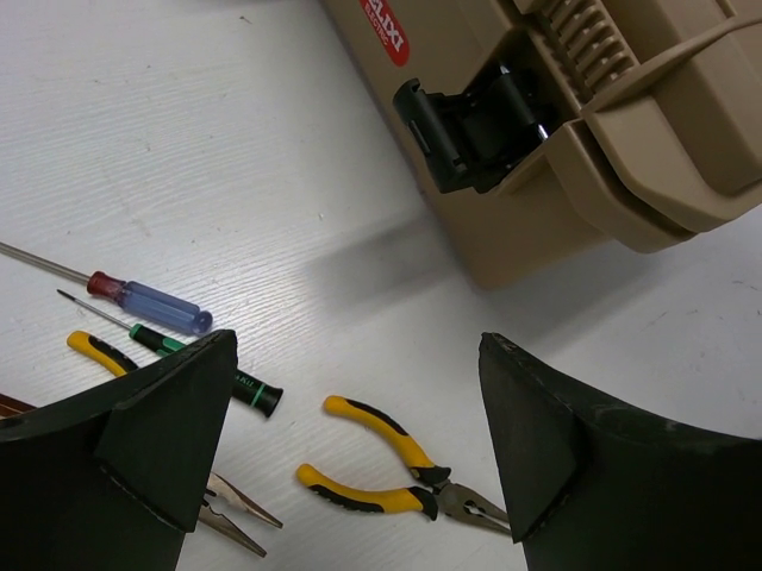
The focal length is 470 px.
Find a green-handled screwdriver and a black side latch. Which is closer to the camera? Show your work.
Green-handled screwdriver: at (263, 397), depth ≈ 28.5 cm
Black side latch: at (474, 136), depth ≈ 22.7 cm
Comparison: 22.7 < 28.5
Closer to the camera: black side latch
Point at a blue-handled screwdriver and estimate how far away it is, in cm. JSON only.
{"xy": [149, 303], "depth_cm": 28.2}
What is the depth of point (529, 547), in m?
0.102
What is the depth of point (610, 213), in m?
0.203
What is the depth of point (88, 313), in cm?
28.0
